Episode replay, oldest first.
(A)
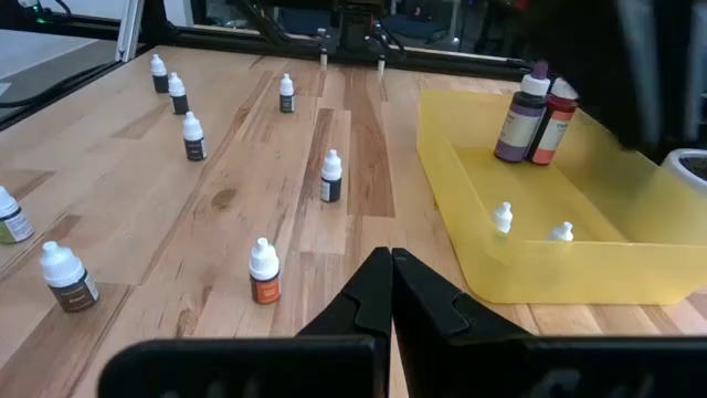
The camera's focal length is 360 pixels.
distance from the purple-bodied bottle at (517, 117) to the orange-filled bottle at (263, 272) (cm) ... 33.1
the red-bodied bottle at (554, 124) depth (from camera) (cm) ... 40.2
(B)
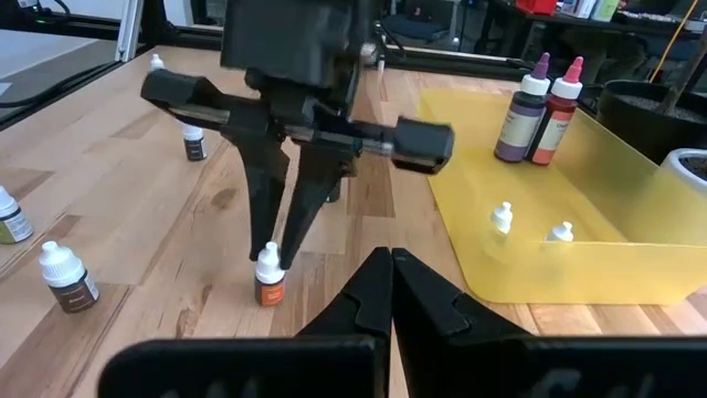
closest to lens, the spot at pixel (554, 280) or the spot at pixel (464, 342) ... spot at pixel (464, 342)
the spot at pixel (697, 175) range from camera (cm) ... 29.1
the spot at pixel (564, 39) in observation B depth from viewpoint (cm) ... 252.9
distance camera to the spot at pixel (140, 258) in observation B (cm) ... 26.0
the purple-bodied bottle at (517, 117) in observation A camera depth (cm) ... 40.2
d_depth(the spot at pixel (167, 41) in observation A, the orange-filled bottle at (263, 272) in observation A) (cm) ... 45.3
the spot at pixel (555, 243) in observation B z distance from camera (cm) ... 22.0
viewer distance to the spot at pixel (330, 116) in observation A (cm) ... 49.1
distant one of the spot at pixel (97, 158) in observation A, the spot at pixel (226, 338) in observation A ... spot at pixel (97, 158) in observation A
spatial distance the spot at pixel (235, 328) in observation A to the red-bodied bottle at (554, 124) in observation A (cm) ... 38.9
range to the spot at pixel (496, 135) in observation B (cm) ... 44.3
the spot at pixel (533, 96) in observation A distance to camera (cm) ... 38.7
